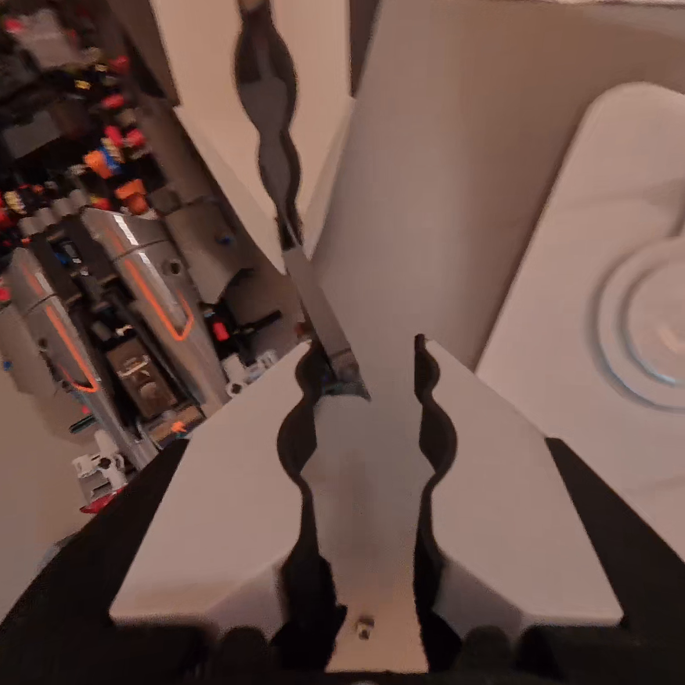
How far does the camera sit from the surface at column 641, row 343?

8.6 inches

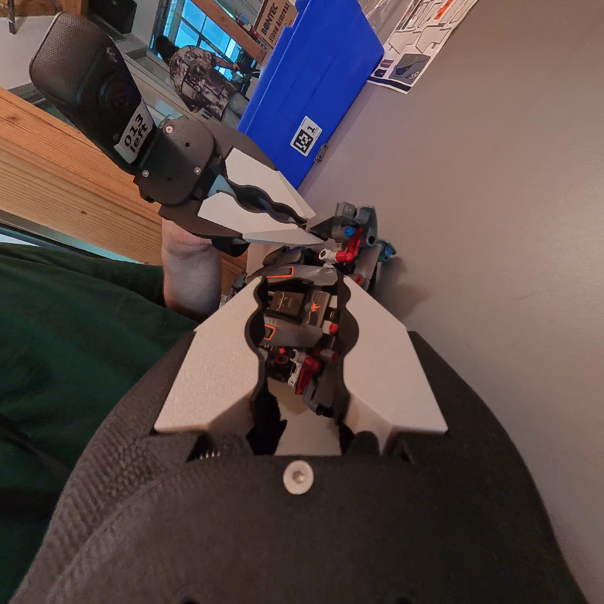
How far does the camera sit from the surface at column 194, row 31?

174.0 inches

